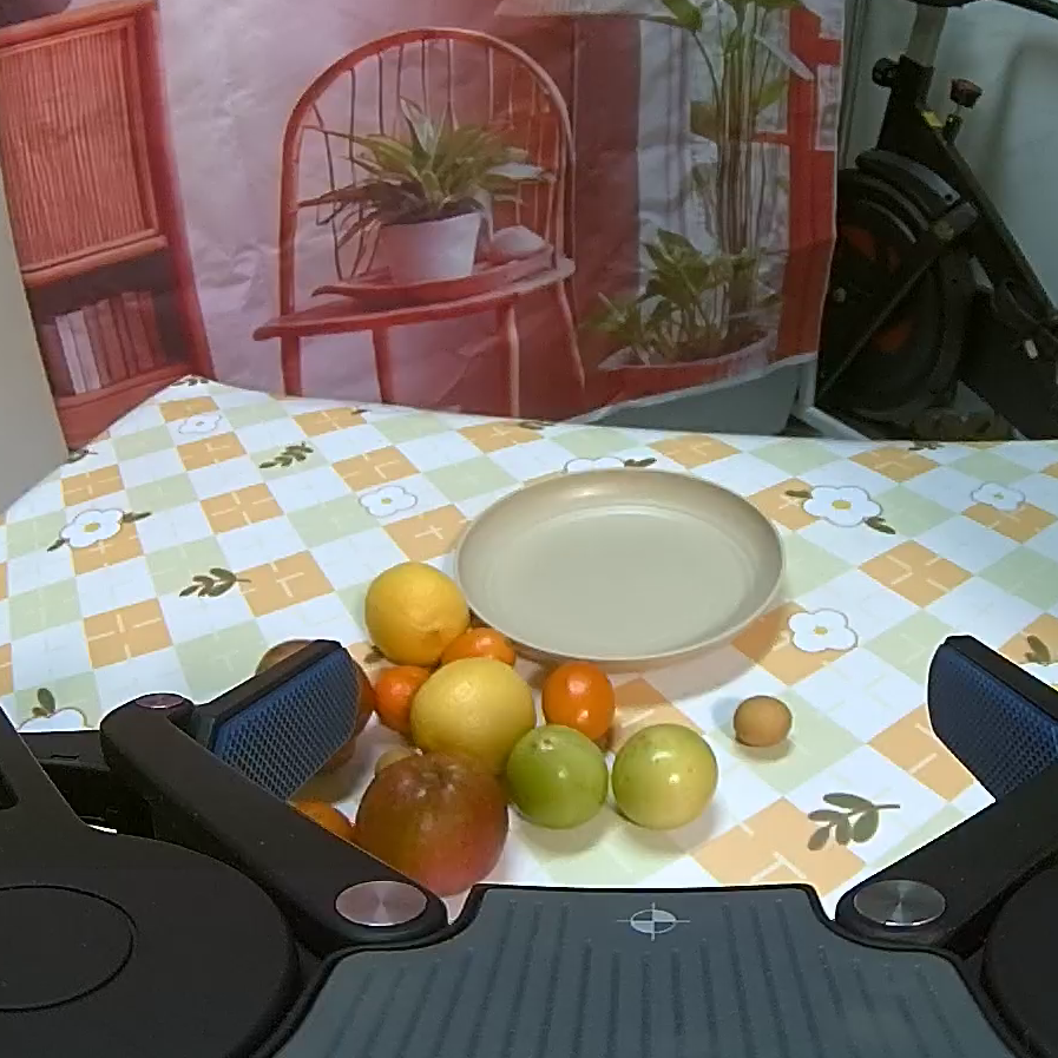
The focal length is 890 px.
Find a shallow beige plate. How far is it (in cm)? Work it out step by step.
Pixel: (608, 564)
Edges: (457, 566), (782, 566)
Size in pixels = 782 - 457 = 325 px
Real size ≈ 19.6 cm
Depth = focal length · real size / size in pixels = 890 · 19.6 / 325 = 53.7 cm
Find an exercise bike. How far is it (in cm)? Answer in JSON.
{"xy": [941, 309], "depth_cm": 144.7}
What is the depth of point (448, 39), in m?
1.006
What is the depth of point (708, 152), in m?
1.297
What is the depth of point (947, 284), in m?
1.418
